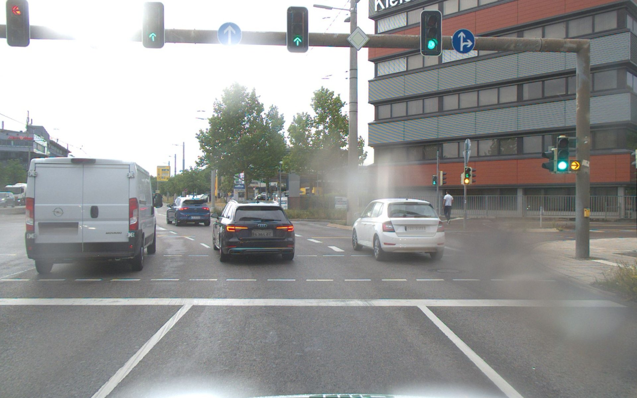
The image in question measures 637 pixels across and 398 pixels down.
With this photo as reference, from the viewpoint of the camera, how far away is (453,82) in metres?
45.9

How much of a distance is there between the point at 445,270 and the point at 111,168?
284 inches

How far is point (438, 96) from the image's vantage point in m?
47.4

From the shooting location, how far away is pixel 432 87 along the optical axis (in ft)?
155

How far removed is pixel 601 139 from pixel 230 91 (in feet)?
96.5

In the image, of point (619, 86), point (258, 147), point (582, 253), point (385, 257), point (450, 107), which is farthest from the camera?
point (450, 107)

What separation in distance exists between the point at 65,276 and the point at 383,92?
43.7 metres

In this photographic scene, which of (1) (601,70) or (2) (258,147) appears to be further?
(2) (258,147)

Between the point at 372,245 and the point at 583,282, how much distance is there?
523 centimetres

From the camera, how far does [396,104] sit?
1993 inches

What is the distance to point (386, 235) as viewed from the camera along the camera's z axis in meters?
12.4

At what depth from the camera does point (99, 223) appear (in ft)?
32.7

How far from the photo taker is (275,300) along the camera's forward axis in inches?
314

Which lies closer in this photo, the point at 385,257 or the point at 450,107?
the point at 385,257

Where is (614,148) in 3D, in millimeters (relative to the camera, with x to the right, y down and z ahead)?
(20194, -3104, 37193)

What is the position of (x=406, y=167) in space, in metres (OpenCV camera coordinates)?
(7.60, -2.46, 49.19)

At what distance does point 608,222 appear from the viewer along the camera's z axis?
106ft

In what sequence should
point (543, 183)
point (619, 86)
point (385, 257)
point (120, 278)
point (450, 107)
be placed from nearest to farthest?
point (120, 278) < point (385, 257) < point (619, 86) < point (543, 183) < point (450, 107)

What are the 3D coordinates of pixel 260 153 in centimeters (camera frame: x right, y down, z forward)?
(-506, -323, 4275)

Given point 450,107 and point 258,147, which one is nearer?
point 258,147

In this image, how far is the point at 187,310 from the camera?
23.9 ft

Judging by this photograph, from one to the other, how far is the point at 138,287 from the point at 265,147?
35.7 metres

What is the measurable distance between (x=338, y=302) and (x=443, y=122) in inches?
1604
